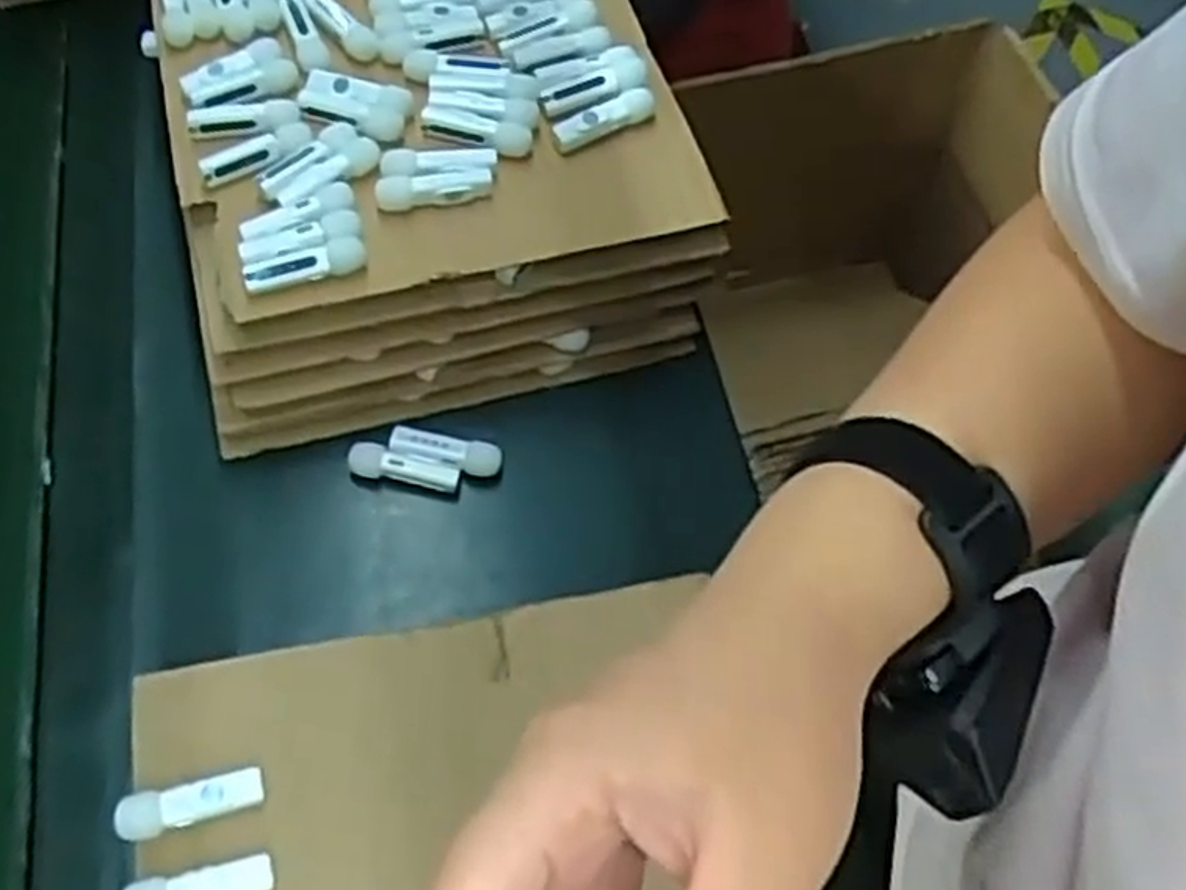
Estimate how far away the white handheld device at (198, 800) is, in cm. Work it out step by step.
Edges: (113, 823), (264, 788)
Real span: about 7.0 cm
Apparent span = sqrt((264 - 113)^2 + (823 - 788)^2) = 155 px
Focal length: about 1120 px
Depth = focal length * real span / apparent span = 1120 * 7.0 / 155 = 50.6 cm
